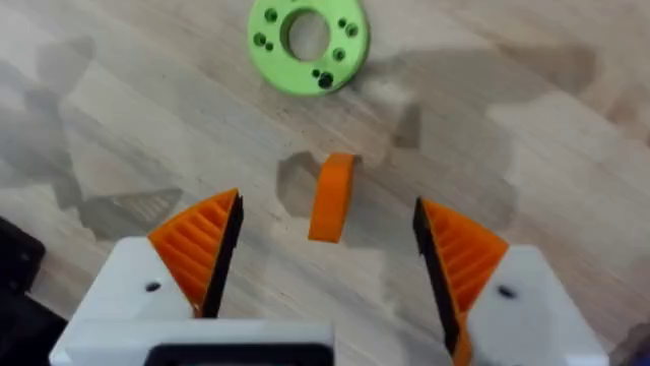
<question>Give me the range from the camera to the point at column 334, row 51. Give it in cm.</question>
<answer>It's 27.2 cm away.</answer>
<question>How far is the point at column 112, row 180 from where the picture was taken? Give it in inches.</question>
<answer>Roughly 13.6 in from the viewpoint.</answer>
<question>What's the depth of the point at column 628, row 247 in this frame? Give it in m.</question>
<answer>Roughly 0.297 m from the viewpoint.</answer>
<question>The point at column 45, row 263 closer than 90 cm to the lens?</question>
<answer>Yes.</answer>
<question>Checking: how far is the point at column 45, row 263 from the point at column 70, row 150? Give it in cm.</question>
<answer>That's roughly 13.3 cm.</answer>
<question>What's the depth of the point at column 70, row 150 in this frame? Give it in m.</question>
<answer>Close to 0.343 m.</answer>
